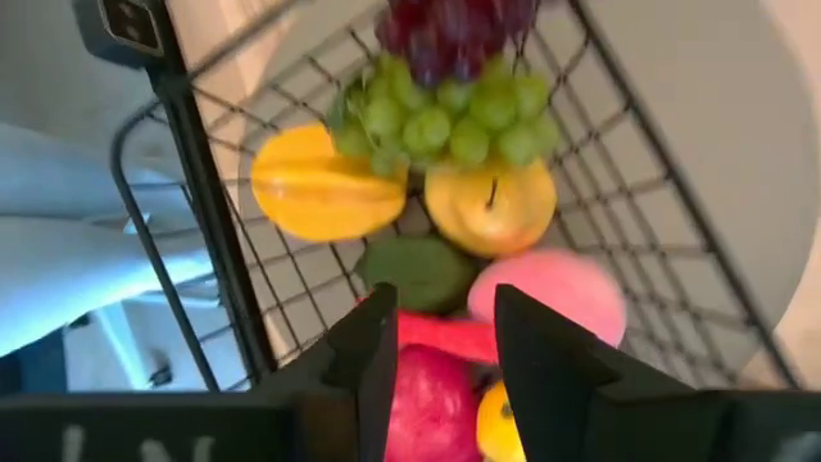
> Which gripper side, left or right, should face the yellow fruit at (x=321, y=193) for a sideways push, as the camera sees it?
left
> If the photo were read like a map with north at the top, which of the red apple or the yellow fruit at (x=321, y=193) would be further north?
the yellow fruit
